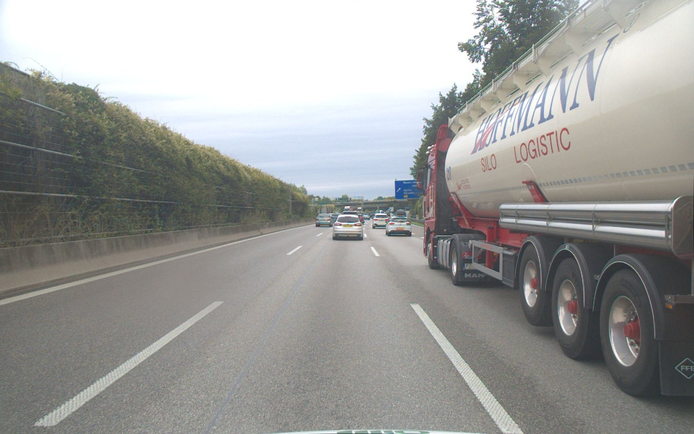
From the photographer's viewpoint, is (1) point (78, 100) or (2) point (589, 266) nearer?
(2) point (589, 266)

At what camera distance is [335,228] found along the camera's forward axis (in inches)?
1312

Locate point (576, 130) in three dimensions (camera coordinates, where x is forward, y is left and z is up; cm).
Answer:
(630, -242, 86)

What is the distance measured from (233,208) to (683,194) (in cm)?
3293

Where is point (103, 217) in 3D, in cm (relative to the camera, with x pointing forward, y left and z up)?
(1728, 738, -11)

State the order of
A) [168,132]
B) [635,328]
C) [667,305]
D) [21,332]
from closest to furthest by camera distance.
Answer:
[667,305] < [635,328] < [21,332] < [168,132]

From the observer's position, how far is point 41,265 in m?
12.4

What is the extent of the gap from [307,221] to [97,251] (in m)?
61.9

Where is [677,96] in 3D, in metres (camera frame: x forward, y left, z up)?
(4.41, -2.46, 0.85)

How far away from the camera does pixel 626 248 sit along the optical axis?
5435 millimetres

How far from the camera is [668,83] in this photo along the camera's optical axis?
4527 millimetres

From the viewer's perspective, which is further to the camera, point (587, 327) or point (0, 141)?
point (0, 141)

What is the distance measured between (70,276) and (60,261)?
0.38 metres

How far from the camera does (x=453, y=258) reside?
13470 millimetres

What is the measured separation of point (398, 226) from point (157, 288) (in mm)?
29461

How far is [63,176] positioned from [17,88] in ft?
8.54

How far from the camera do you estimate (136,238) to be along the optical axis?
18.2 metres

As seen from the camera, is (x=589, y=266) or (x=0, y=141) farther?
(x=0, y=141)

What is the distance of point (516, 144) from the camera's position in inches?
334

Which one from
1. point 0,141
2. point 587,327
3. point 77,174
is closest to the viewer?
point 587,327

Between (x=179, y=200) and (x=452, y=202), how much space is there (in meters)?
13.0

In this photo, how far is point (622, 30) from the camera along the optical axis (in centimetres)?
587

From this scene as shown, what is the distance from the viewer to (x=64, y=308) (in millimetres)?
9151
